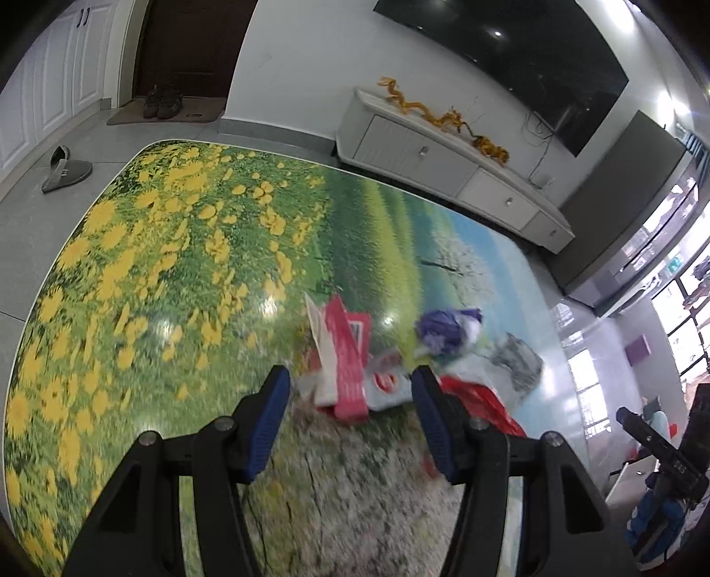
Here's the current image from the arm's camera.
In this picture, how far from the camera is the landscape at column 187, row 249 (cm)? -> Approx. 17 centimeters.
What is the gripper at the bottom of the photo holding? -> nothing
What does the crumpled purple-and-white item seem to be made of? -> It seems to be made of thin plastic, like a wrapper.
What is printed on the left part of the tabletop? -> yellow flowers on green grass
